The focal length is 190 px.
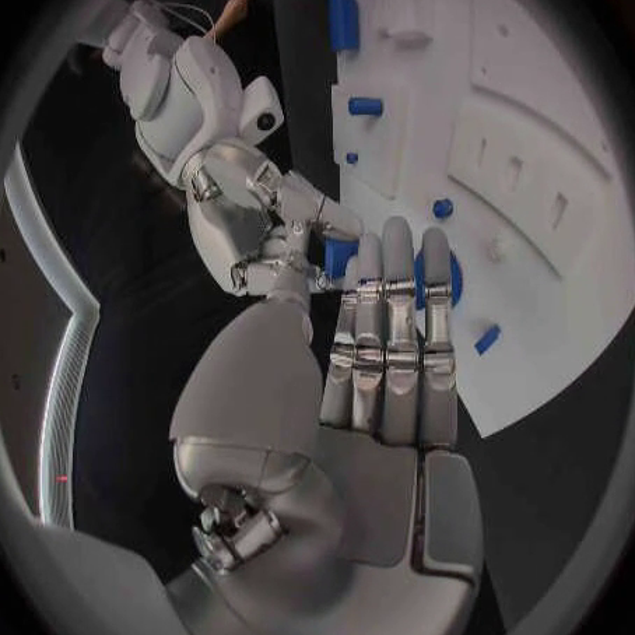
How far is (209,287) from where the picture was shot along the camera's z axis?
1.07 meters

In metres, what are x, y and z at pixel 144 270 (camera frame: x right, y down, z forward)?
(-1.553, -0.337, 1.298)

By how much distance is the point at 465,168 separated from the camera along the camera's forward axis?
0.336 ft

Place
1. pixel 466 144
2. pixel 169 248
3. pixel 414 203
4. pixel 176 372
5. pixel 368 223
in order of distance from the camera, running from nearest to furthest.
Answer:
pixel 466 144
pixel 414 203
pixel 368 223
pixel 176 372
pixel 169 248

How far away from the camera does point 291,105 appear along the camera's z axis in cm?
36.3

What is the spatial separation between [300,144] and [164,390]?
40.16 inches

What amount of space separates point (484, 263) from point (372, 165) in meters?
0.15

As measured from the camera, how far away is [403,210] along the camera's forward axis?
0.19m

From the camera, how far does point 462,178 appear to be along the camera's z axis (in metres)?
0.11

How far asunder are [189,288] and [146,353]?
43.5cm

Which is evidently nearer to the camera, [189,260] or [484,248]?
[484,248]

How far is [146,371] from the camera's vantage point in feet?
2.67

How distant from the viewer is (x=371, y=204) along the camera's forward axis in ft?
0.77

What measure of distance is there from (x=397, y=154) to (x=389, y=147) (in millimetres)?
12

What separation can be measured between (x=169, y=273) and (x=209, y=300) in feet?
1.92

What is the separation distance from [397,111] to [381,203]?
93mm

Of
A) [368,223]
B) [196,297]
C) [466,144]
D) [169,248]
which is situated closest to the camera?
[466,144]

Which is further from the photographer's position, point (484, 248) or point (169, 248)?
point (169, 248)

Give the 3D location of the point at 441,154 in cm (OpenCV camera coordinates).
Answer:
(10.1, -10.7, 11.7)

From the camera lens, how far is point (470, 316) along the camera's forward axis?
0.15 meters

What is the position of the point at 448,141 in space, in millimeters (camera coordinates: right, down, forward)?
(103, -110, 107)

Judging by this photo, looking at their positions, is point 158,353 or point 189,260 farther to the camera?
point 189,260

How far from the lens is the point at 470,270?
13.3 centimetres
